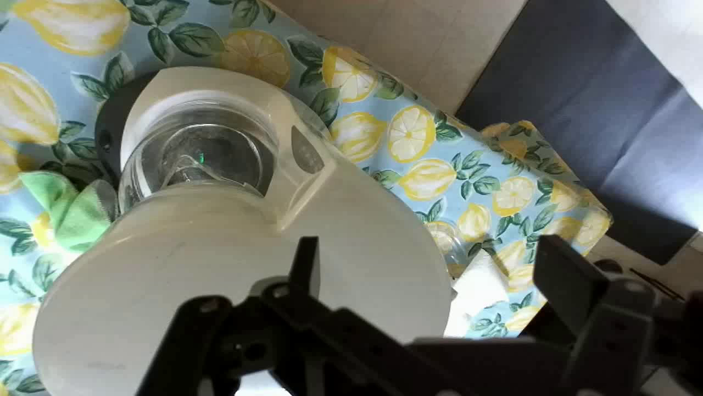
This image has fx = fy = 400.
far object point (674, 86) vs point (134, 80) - point (674, 86)
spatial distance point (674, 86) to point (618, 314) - 1.938 m
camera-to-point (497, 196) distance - 0.679 m
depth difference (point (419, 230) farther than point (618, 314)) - 0.145 m
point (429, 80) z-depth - 1.302 m
